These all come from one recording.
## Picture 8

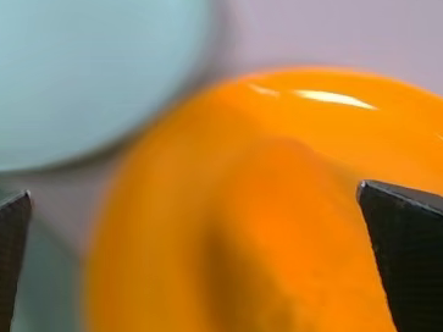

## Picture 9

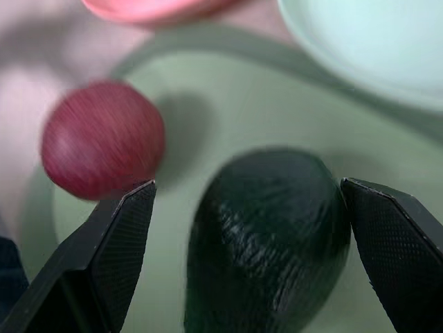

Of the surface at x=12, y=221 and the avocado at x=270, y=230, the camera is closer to the avocado at x=270, y=230.
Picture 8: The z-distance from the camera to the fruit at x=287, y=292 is 19 cm.
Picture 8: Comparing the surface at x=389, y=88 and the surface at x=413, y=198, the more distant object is the surface at x=389, y=88.
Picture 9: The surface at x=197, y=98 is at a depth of 17 cm.
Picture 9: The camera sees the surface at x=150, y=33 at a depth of 20 cm.
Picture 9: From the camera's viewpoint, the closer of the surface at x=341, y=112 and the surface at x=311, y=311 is the surface at x=311, y=311.
